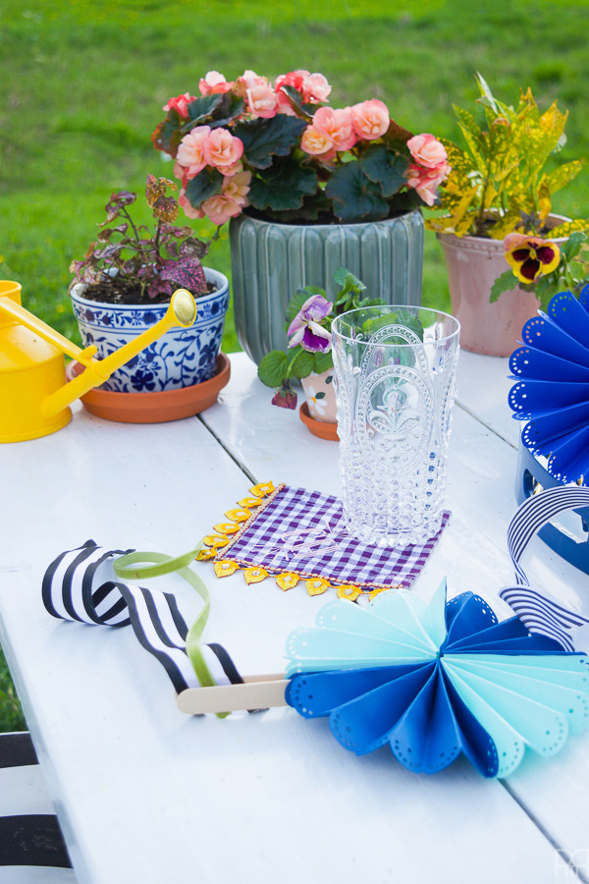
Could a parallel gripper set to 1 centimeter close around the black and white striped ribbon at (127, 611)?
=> no
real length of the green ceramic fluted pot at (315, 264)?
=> 15.6 centimeters
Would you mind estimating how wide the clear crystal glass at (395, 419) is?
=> 7.0 centimeters
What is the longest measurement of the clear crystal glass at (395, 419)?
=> 15.3 centimeters
